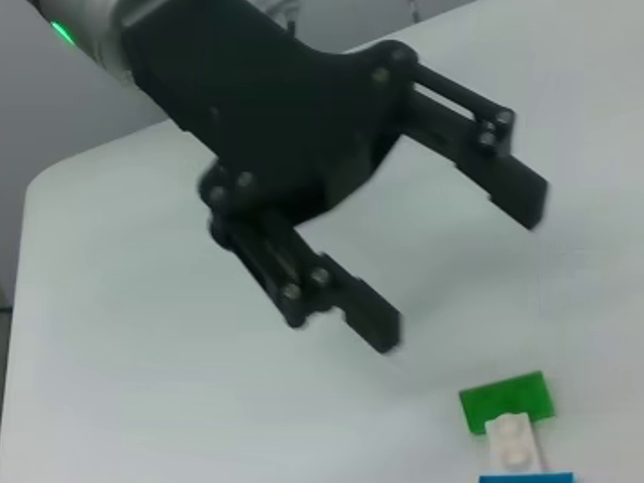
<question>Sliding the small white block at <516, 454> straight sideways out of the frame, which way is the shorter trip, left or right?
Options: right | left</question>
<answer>right</answer>
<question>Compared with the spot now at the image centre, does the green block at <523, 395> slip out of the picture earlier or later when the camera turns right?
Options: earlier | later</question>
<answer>later</answer>
